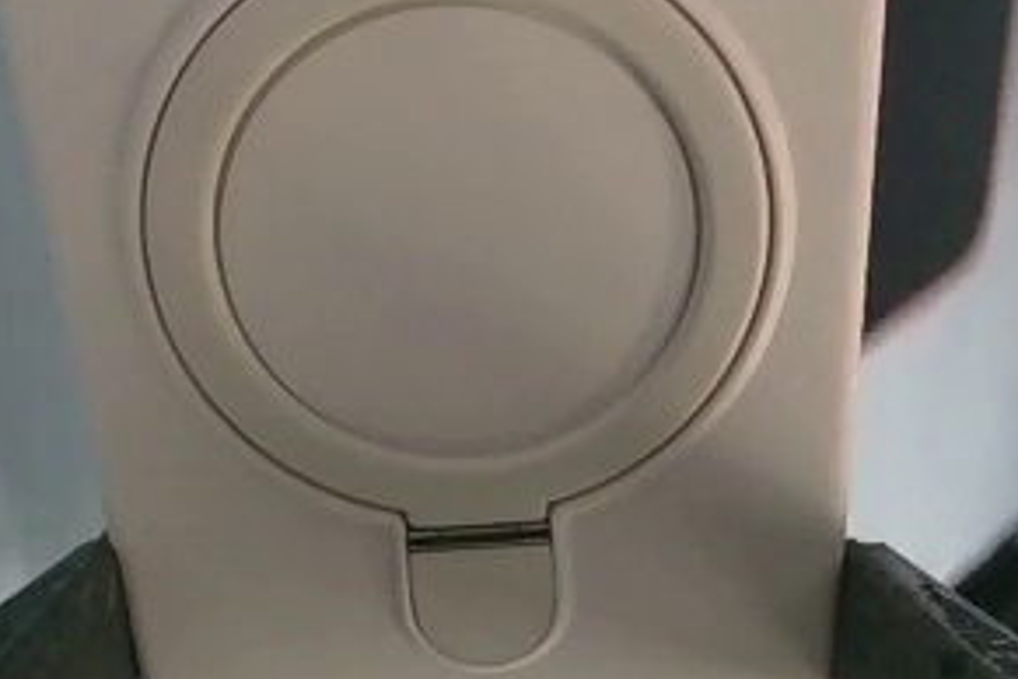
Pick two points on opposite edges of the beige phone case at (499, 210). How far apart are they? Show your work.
Real size ≈ 7.3 cm
Edges: (50, 210), (865, 210)
Apparent size = 865 − 50 = 815 px
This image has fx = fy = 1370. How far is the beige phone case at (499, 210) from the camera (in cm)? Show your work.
Distance from the camera = focal length × real size ÷ apparent size = 1370 × 7.3 ÷ 815 = 12.3 cm
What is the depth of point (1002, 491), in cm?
41.2
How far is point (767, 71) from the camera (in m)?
0.12
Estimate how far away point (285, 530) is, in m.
0.13
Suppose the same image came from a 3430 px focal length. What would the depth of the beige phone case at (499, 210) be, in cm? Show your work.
Distance from the camera = focal length × real size ÷ apparent size = 3430 × 7.3 ÷ 815 = 30.7 cm
